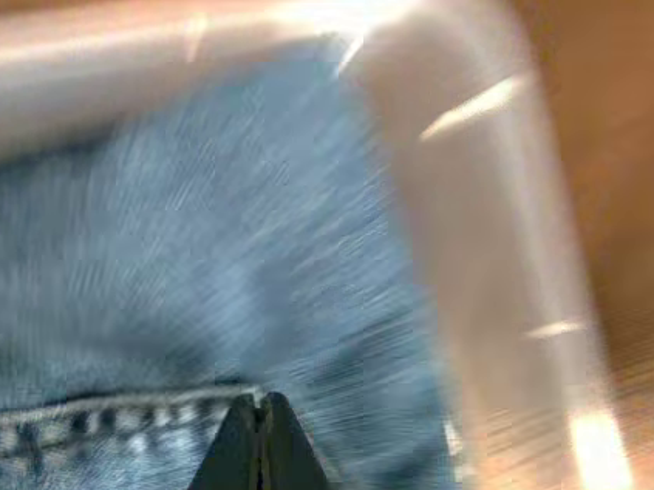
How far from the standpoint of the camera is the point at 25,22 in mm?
214

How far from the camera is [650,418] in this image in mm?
300

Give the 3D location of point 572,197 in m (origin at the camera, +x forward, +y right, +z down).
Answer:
(0.294, 0.134, -0.027)

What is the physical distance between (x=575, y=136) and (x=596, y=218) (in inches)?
1.85

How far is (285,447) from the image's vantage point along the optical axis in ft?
0.23

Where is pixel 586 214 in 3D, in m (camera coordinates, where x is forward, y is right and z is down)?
(0.295, 0.142, -0.017)

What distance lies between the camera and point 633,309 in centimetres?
30.1

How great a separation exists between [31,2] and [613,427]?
1.206 ft

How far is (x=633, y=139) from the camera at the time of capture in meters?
0.31

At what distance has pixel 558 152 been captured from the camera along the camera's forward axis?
0.29 metres

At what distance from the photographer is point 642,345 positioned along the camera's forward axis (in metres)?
0.30

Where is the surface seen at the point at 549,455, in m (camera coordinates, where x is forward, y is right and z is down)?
(0.279, 0.116, 0.111)

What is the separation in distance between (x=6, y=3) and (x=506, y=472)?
1.094ft

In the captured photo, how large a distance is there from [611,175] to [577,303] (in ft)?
0.25

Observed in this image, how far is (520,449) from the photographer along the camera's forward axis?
27.3cm

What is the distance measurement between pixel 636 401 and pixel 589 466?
1.78 inches

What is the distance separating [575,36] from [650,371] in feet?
0.63

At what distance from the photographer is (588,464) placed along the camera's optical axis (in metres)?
0.29
